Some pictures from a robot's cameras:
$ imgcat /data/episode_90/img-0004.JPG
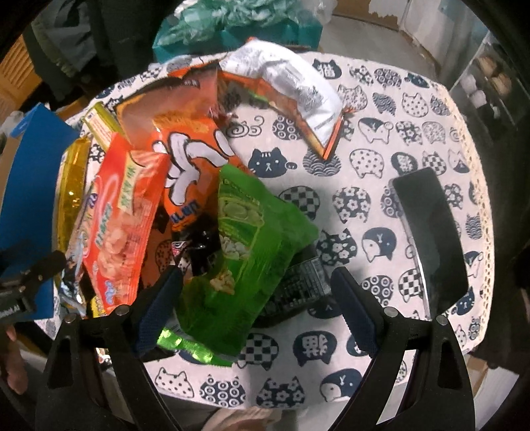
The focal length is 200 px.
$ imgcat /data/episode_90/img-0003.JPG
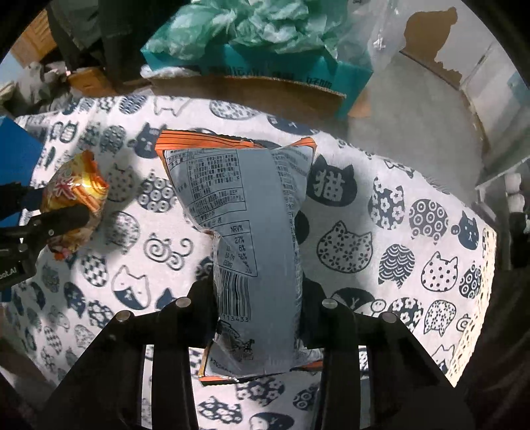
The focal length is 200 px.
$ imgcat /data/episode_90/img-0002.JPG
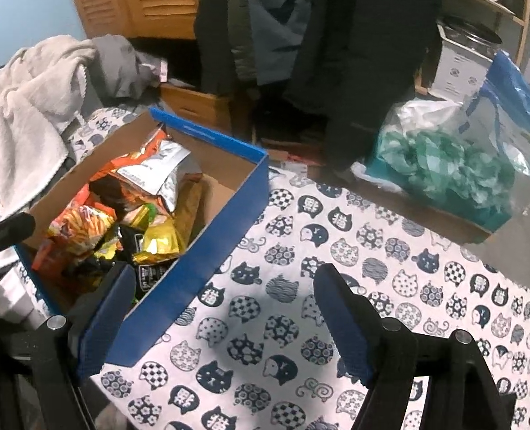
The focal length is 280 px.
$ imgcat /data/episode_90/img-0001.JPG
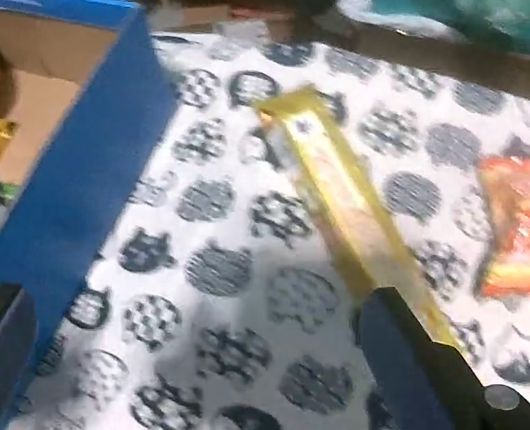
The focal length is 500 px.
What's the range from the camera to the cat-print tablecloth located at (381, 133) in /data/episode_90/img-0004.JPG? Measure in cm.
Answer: It's roughly 19.6 cm from the lens.
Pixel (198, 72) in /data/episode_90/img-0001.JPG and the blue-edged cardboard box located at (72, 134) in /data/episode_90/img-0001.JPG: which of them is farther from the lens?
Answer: Pixel (198, 72) in /data/episode_90/img-0001.JPG is the more distant one.
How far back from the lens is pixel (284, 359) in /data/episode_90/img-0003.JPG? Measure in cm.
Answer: The depth is 6.9 cm.
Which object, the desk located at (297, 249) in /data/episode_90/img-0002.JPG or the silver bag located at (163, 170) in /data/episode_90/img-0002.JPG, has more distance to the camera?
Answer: The desk is the more distant one.
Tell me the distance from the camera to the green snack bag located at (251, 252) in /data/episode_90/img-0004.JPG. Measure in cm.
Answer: The green snack bag located at (251, 252) in /data/episode_90/img-0004.JPG sits about 10.2 cm away.
